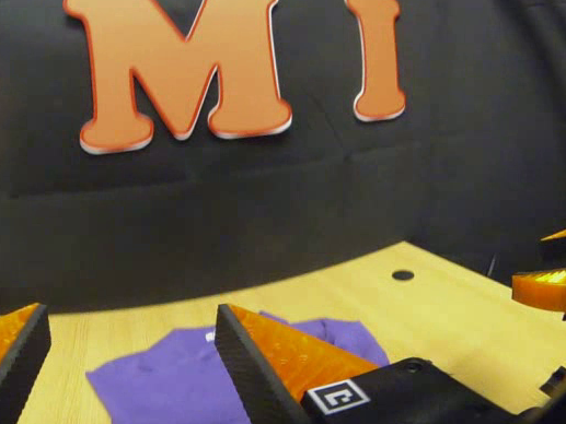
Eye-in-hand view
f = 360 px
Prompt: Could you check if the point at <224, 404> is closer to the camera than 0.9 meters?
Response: yes

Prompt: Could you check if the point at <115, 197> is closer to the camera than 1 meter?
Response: yes

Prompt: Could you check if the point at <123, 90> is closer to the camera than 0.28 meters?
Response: no

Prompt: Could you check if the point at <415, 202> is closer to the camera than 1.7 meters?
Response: yes

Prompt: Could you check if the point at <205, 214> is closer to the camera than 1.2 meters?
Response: yes

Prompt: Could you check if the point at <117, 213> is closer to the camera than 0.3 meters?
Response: no

